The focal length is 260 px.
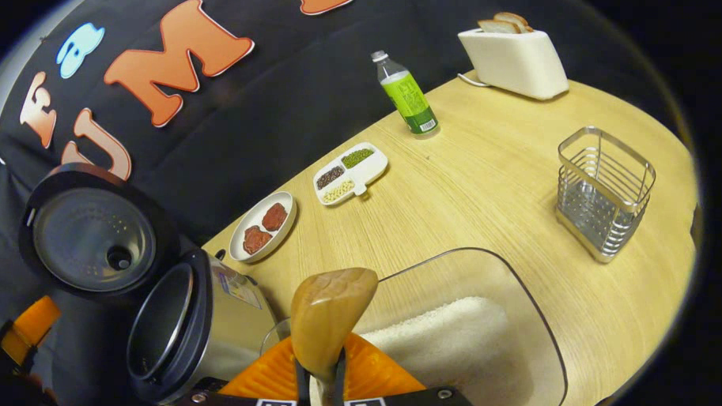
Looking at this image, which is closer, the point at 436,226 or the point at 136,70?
the point at 436,226

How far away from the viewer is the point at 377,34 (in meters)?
0.536

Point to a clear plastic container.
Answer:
[506, 310]

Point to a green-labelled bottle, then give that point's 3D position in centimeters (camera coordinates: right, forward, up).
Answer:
(407, 96), at (9.0, 41.3, 21.5)

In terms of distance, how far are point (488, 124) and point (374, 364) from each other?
47.2 centimetres

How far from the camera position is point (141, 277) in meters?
0.250

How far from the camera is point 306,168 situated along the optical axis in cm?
69.0

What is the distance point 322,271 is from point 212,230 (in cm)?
59.4

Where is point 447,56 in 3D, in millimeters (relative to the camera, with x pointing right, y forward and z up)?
(281, 605, 496)

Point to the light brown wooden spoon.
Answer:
[328, 313]

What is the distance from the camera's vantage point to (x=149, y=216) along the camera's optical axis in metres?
0.259

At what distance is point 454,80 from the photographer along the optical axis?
2.056 ft

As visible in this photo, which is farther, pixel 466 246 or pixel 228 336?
pixel 466 246

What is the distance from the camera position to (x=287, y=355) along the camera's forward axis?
0.097 m

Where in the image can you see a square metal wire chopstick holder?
[603, 191]

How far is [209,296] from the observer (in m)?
0.196

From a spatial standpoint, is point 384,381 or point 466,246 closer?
point 384,381

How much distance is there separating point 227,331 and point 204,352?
1.37 inches

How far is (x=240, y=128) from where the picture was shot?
59.5 cm

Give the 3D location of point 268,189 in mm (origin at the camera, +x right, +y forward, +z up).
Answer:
(-277, 727, 48)

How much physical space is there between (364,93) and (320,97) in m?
0.118
